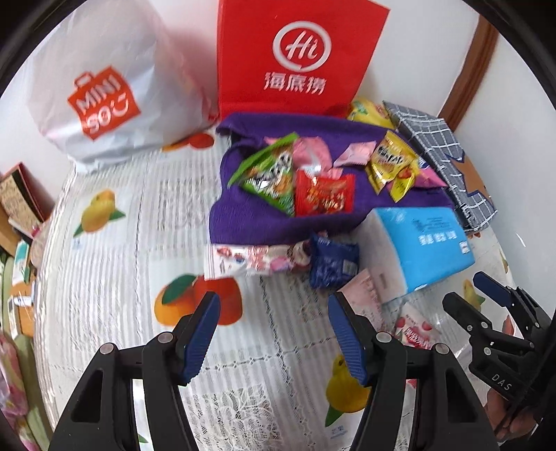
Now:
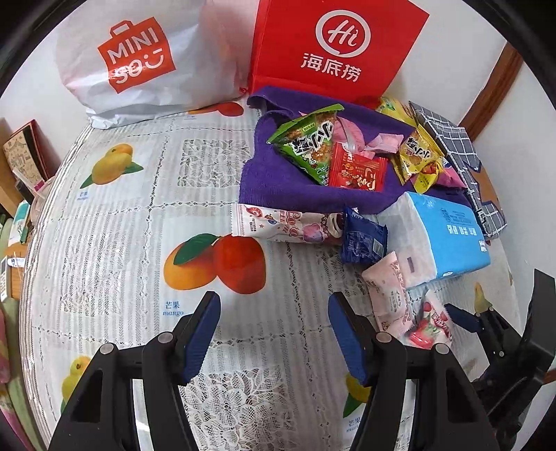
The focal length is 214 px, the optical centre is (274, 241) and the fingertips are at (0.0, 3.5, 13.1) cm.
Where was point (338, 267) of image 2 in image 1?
[310, 291]
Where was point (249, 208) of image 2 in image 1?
[220, 249]
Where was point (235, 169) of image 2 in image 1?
[207, 207]
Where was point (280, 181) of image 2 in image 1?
[246, 218]
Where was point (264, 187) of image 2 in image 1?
[232, 226]
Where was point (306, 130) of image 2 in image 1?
[264, 166]
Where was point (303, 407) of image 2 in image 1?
[286, 419]
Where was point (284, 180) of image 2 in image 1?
[250, 217]
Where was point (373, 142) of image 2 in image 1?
[344, 155]
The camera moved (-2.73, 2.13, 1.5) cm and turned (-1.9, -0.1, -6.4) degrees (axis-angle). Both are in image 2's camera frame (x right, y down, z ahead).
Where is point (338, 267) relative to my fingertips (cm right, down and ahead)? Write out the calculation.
Same point in image 1: (310, 291)
Lens distortion: small
Without the rotation = (310, 291) rotated by (1.9, 0.1, 6.4) degrees = (305, 287)
Shift in x = 305 - 338 = -33 px
Pixels from centre = 305 - 274 = 31 px
Depth = (focal length · move right - pixels from centre · move ahead) / shift = (214 · (-2.73) - 31 · 1.5) / (-33) = (-584.22 - 46.5) / (-33) = -630.72 / (-33) = 19.1 cm
Right of the camera ≈ 5.9 cm
Down from the camera ≈ 2.5 cm
Offset = (right, down, depth) - fingertips = (5.9, 2.5, 19.1) - (0.0, 3.5, 13.1) = (5.9, -1.0, 6.0) cm
Between the fingers? no
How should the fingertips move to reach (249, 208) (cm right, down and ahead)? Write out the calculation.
Same point in image 1: (220, 249)
Lens distortion: small
Without the rotation = (220, 249) rotated by (1.9, 0.1, 6.4) degrees = (220, 236)
Shift in x = 220 - 249 = -29 px
Pixels from centre = 220 - 274 = -54 px
Depth = (focal length · move right - pixels from centre · move ahead) / shift = (214 · (-2.73) - (-54) · 1.5) / (-29) = (-584.22 - (-81)) / (-29) = -503.22 / (-29) = 17.4 cm
Right of the camera = (x - centre x) · depth / focal length = (249 - 274) · 17.4 / 214 = -2.0 cm
Down from the camera = (y - centre y) · depth / focal length = (208 - 241) · 17.4 / 214 = -2.7 cm
Offset = (right, down, depth) - fingertips = (-2.0, -2.7, 17.4) - (0.0, 3.5, 13.1) = (-2.0, -6.2, 4.3) cm
Between the fingers? no
